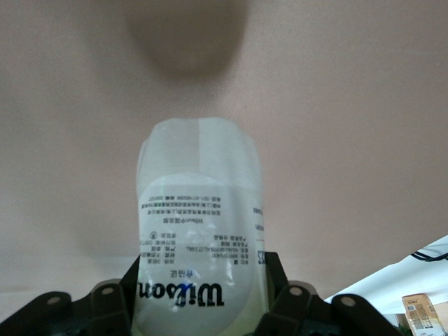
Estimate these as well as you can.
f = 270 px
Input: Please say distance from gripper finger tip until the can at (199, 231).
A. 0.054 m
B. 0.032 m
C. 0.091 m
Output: A.
